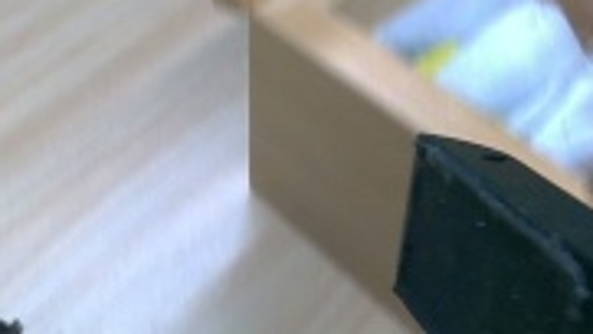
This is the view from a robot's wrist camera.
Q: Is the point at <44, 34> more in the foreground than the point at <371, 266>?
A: no
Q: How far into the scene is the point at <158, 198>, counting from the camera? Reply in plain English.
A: The image puts the point at <158, 198> at a depth of 222mm.
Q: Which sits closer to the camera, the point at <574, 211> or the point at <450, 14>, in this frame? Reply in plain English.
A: Of the point at <574, 211> and the point at <450, 14>, the one in front from the camera's view is the point at <574, 211>.
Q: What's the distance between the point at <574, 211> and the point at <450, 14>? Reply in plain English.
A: The distance of the point at <574, 211> from the point at <450, 14> is about 116mm.
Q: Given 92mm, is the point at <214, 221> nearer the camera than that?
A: no
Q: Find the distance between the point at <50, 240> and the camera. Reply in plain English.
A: The estimated depth of the point at <50, 240> from the camera is 211mm.
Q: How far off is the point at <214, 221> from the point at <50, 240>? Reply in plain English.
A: Straight-line distance, the point at <50, 240> to the point at <214, 221>: 51mm.
